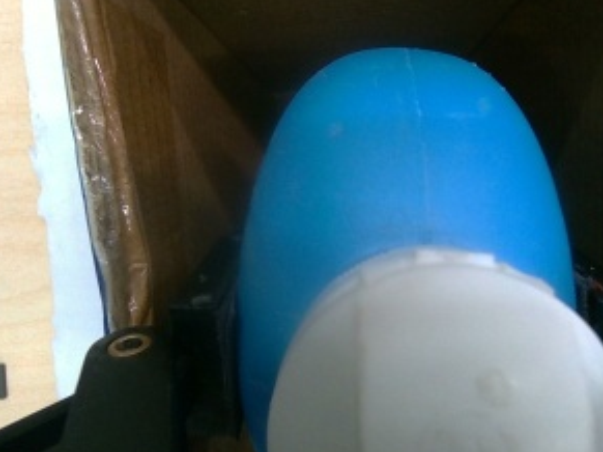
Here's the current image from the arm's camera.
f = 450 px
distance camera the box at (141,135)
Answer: Around 3.2in.
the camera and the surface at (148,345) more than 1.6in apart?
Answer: Yep.
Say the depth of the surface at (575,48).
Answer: Around 3.9in.
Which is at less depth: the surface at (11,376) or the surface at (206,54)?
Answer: The surface at (206,54).
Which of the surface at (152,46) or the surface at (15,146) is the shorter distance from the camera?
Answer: The surface at (152,46).
